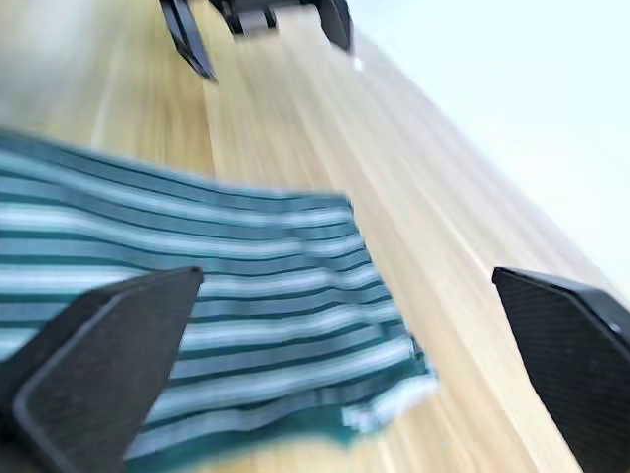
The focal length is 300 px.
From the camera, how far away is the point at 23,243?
6.92 inches

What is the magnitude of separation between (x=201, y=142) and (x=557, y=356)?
33.0cm

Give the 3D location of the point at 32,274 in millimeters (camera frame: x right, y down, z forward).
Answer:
(-158, 22, 169)

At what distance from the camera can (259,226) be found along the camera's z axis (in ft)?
0.896

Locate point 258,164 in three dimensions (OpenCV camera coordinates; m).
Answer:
(-0.061, -0.079, 0.336)

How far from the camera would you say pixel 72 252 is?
185mm

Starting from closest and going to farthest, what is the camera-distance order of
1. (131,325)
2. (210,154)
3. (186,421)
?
(131,325)
(186,421)
(210,154)

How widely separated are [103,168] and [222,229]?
98 millimetres

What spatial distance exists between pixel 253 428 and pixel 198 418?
1.24 inches

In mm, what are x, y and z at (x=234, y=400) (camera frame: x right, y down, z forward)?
(-47, 95, 171)

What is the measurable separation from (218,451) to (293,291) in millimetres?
115

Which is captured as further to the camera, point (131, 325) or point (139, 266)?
point (139, 266)

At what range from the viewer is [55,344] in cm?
4.8

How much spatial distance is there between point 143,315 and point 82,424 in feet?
0.073

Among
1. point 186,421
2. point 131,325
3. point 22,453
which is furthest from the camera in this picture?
point 186,421

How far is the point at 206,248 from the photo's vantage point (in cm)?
23.4

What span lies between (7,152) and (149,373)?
235 mm

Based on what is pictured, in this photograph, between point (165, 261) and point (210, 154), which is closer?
point (165, 261)

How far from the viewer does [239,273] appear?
0.759ft

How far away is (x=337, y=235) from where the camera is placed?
1.024ft

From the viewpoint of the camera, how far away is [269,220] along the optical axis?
11.16 inches

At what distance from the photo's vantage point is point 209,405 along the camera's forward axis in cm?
16.4

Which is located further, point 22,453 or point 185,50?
point 185,50
